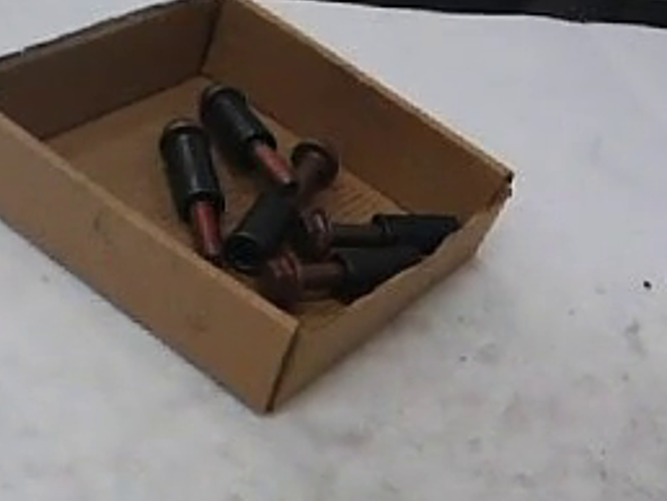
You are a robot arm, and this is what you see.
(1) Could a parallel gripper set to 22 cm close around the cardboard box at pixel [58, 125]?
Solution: yes
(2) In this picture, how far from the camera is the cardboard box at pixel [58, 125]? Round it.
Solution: 48 cm or so.
